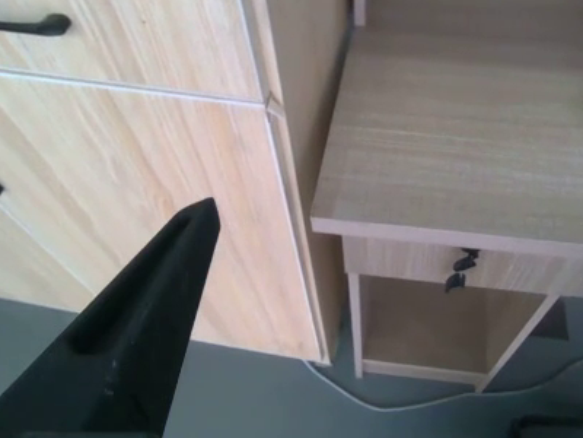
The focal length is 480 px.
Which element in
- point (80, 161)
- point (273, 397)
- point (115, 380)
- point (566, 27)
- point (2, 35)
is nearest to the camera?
point (115, 380)

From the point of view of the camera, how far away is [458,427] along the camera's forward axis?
1012 millimetres

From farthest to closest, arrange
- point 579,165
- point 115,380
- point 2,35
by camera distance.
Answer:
point 579,165, point 2,35, point 115,380

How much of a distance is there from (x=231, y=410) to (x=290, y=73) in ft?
2.860

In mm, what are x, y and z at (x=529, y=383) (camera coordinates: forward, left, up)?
(1038, -546, -378)

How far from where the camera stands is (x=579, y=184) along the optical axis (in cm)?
49.0

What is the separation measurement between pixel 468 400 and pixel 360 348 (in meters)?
0.329

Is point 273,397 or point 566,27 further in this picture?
point 273,397

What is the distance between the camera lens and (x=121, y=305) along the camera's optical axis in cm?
10.0

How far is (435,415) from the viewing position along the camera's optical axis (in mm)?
1033

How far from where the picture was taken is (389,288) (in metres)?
1.086

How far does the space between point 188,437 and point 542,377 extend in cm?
81.3

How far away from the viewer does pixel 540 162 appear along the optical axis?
1.679 ft

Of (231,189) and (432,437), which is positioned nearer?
(231,189)

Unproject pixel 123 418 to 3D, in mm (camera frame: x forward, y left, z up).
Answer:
(86, 28, -34)

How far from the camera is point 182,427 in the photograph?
1112mm

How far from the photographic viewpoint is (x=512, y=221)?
47.3 centimetres

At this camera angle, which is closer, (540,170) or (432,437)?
(540,170)

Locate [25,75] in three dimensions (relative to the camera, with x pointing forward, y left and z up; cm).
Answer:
(50.1, 24.9, 13.6)

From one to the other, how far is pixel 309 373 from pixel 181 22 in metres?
0.905

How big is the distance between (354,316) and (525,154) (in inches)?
15.29

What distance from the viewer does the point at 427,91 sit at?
0.593 m

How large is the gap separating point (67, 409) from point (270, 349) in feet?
3.305
